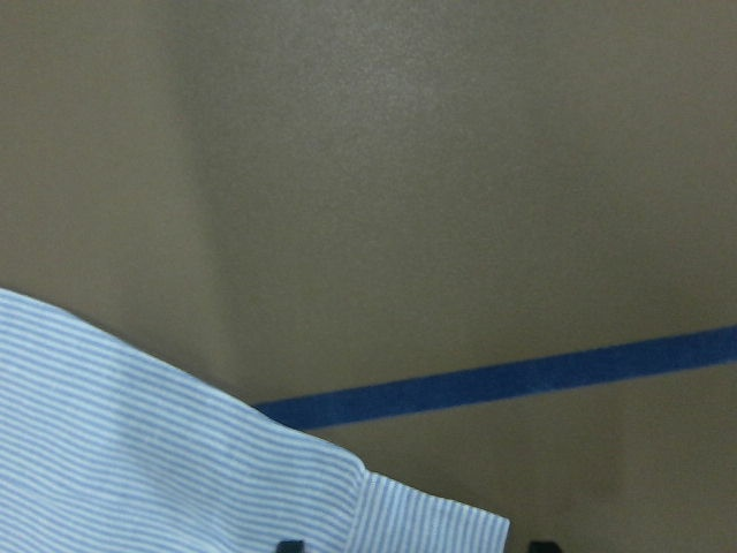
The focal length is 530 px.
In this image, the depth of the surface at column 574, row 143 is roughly 6 inches.
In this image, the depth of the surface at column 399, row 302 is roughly 6 inches.
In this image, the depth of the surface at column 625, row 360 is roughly 6 inches.
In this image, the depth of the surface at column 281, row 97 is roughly 6 inches.
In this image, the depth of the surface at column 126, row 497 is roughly 6 inches.
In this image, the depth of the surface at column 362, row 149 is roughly 6 inches.
